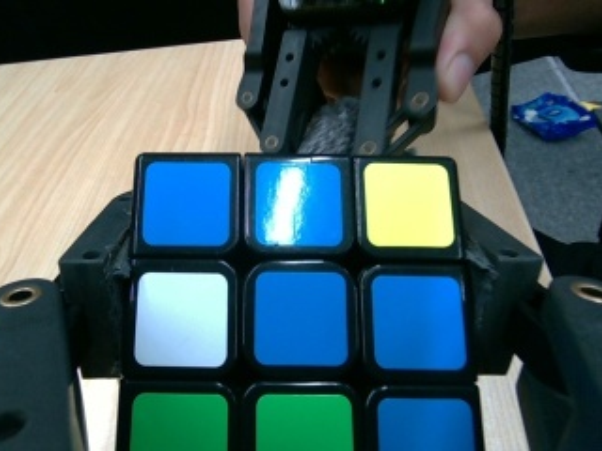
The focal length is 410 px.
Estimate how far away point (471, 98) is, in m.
0.330
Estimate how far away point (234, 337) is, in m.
0.074
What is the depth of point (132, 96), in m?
0.415
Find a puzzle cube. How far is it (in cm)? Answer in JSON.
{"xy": [292, 305], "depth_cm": 7.4}
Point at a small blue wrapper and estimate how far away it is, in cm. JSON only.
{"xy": [557, 113], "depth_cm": 132.9}
